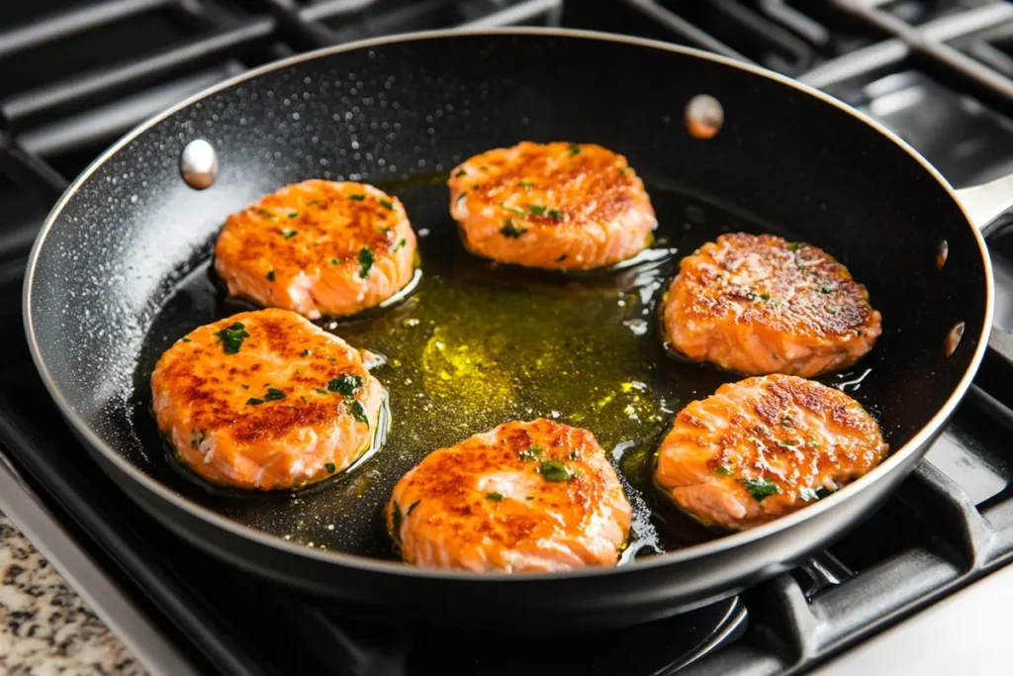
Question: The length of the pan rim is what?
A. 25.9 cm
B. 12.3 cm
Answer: A. 25.9 cm

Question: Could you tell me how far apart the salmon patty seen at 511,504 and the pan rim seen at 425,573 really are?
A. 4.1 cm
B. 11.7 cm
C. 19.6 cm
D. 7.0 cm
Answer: D. 7.0 cm

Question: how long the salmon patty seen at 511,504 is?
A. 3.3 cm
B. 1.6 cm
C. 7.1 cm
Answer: C. 7.1 cm

